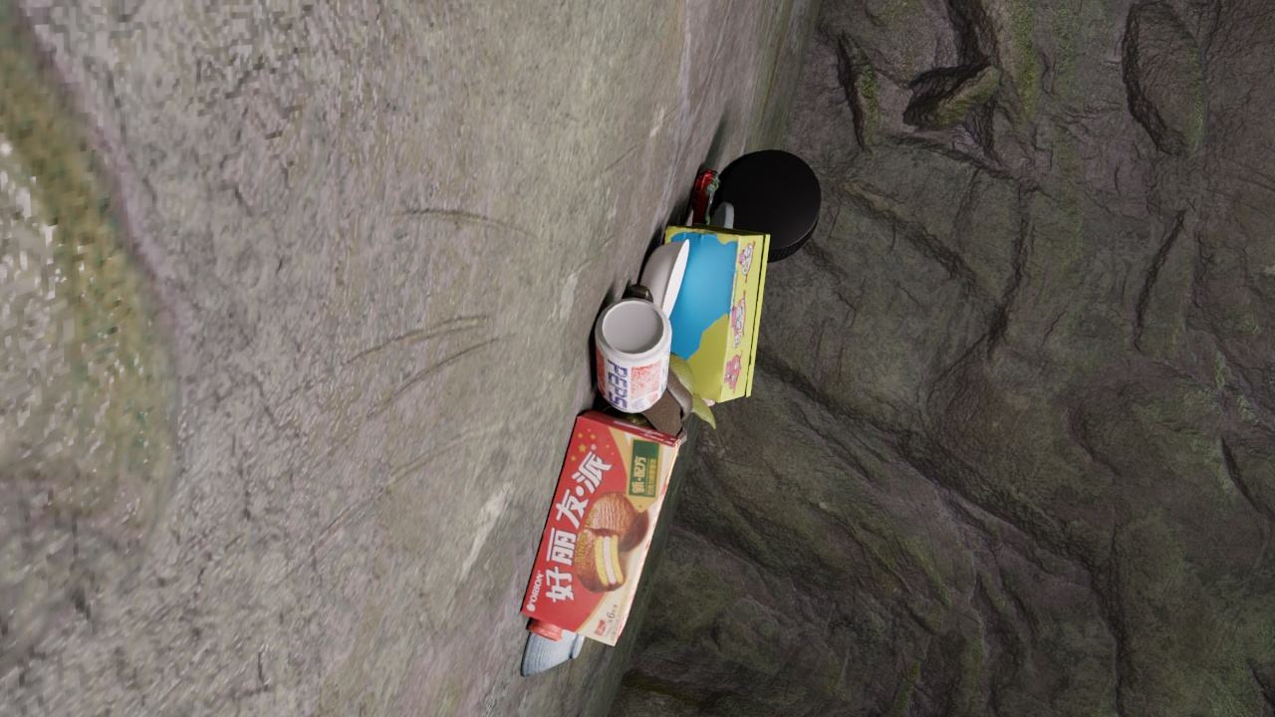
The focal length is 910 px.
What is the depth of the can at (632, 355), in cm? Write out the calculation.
Endpoints: (632, 298), (632, 413)
Real span ≈ 12.3 cm
Span in the image = 413 − 298 = 115 px
Depth = focal length × real span ÷ span in the image = 910 × 12.3 ÷ 115 = 97.3 cm
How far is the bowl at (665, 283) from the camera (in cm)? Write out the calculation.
Endpoints: (685, 240), (666, 314)
Real span ≈ 9.3 cm
Span in the image = √((685 − 666)² + (314 − 240)²) = 76 px
Depth = focal length × real span ÷ span in the image = 910 × 9.3 ÷ 76 = 111.4 cm
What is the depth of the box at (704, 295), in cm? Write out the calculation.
Endpoints: (719, 228), (705, 399)
Real span ≈ 22.6 cm
Span in the image = √((719 − 705)² + (399 − 228)²) = 172 px
Depth = focal length × real span ÷ span in the image = 910 × 22.6 ÷ 172 = 119.6 cm
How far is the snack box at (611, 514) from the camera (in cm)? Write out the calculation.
Endpoints: (624, 420), (556, 640)
Real span ≈ 25.6 cm
Span in the image = √((624 − 556)² + (640 − 420)²) = 230 px
Depth = focal length × real span ÷ span in the image = 910 × 25.6 ÷ 230 = 101.3 cm
